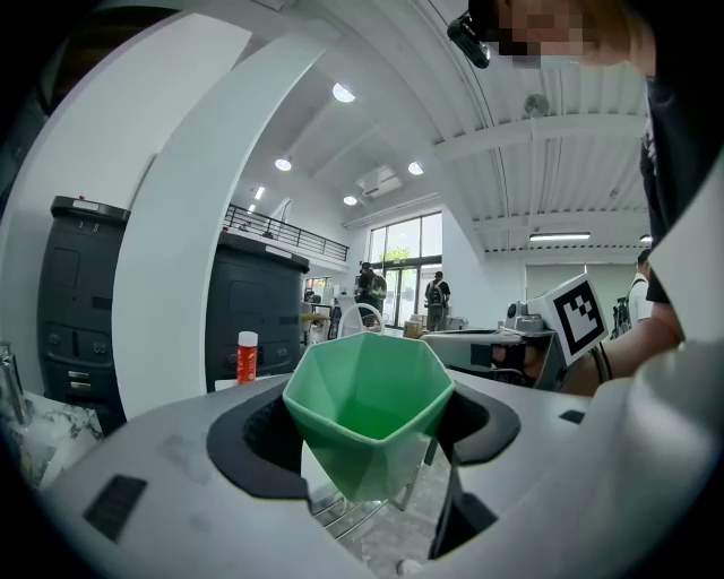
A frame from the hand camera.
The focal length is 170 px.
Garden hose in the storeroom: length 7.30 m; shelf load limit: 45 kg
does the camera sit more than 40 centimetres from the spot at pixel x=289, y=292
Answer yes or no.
Yes.
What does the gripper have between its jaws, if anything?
A green faceted cup.
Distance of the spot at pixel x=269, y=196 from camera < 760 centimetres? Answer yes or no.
Yes.
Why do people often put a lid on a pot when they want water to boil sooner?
A lid traps heat and steam, so the water warms up faster.
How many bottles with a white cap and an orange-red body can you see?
There is one.
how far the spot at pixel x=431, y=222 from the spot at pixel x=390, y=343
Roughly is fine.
637 centimetres.
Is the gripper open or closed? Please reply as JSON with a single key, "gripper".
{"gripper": "open"}
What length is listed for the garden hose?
The garden hose is listed as 7.30 m long.
